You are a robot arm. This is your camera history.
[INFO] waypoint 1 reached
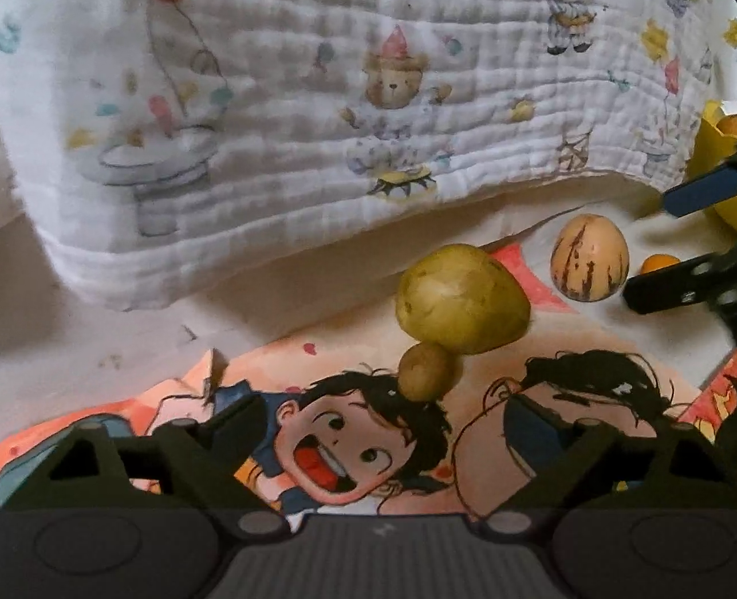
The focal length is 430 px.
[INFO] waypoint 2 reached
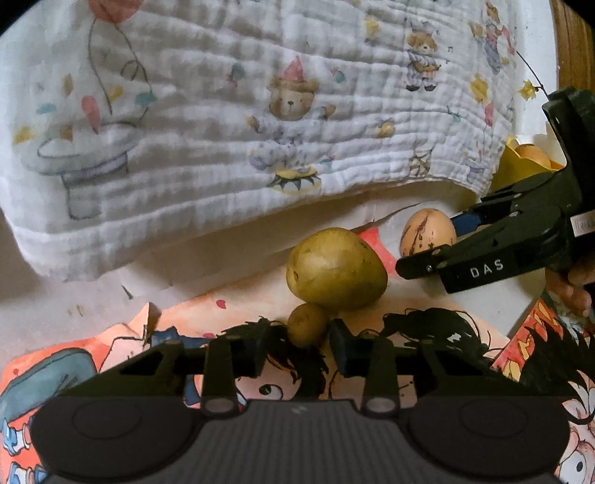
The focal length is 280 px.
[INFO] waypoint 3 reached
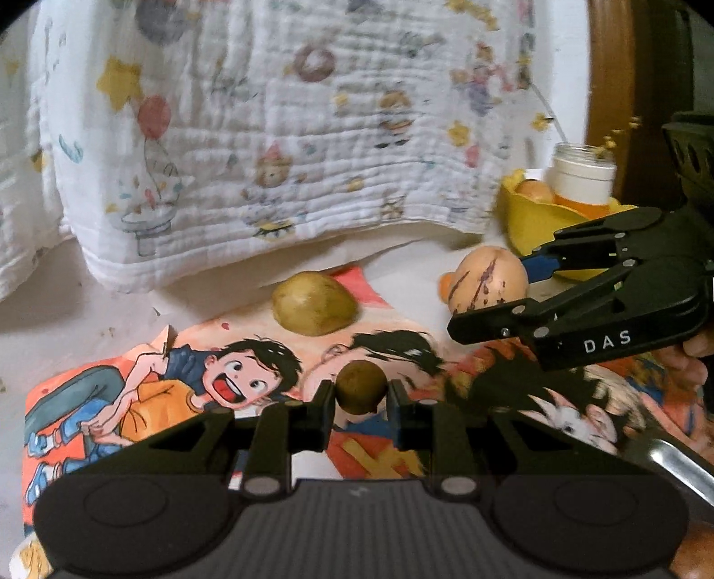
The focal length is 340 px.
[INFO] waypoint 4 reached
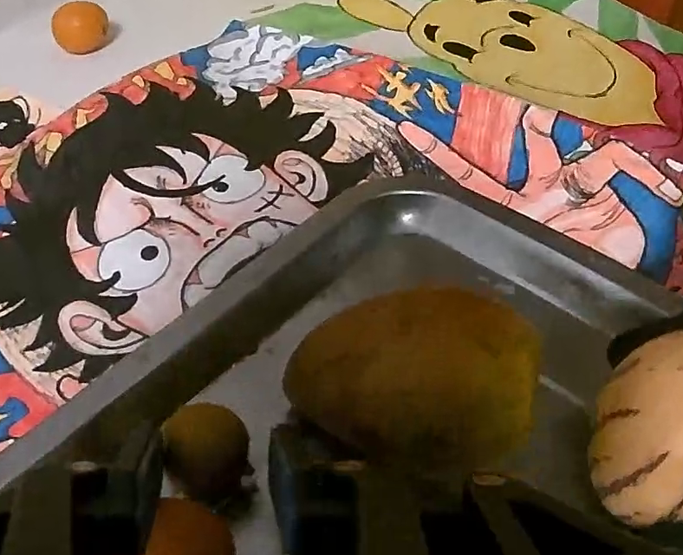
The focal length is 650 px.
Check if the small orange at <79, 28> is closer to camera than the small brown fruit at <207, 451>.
No
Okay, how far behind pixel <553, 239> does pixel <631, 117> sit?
Approx. 3.8in
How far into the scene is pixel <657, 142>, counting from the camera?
Approx. 12.3in
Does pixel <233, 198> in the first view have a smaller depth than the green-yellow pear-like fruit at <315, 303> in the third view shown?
Yes
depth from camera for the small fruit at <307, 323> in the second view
Approx. 6.3in
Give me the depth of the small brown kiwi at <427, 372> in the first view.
Approx. 7.6in
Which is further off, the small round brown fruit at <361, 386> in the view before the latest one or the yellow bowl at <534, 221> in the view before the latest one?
The yellow bowl
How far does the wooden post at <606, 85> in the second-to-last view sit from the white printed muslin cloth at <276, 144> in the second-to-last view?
Approx. 19.7in
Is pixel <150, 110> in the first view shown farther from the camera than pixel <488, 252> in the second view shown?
No
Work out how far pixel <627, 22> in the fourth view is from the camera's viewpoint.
Approx. 16.5in
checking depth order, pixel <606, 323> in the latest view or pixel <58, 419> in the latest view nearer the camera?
Pixel <58, 419> in the latest view
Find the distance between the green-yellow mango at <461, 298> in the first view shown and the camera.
Approx. 7.5in
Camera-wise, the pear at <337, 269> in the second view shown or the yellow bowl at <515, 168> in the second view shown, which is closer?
The pear
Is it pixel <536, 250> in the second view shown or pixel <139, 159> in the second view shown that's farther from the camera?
Pixel <536, 250> in the second view shown
